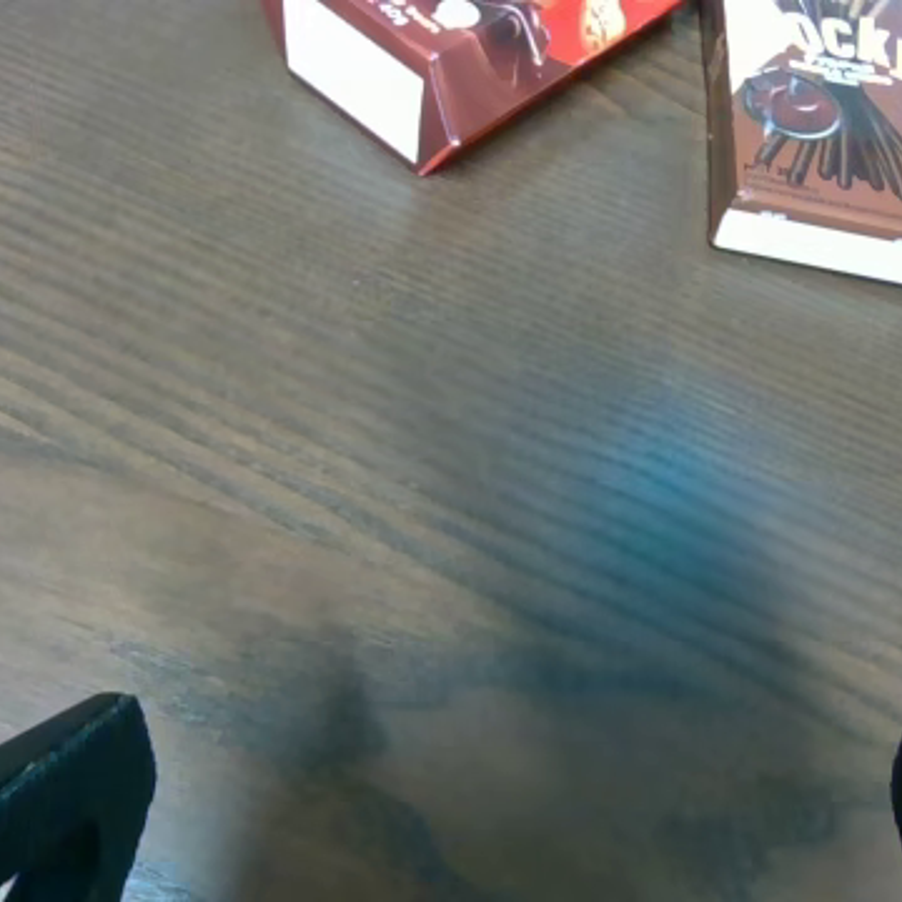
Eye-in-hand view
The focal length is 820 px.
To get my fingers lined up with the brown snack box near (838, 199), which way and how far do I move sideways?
Right 9.5 centimeters.

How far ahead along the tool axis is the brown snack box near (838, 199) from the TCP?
Approx. 17.7 centimeters.

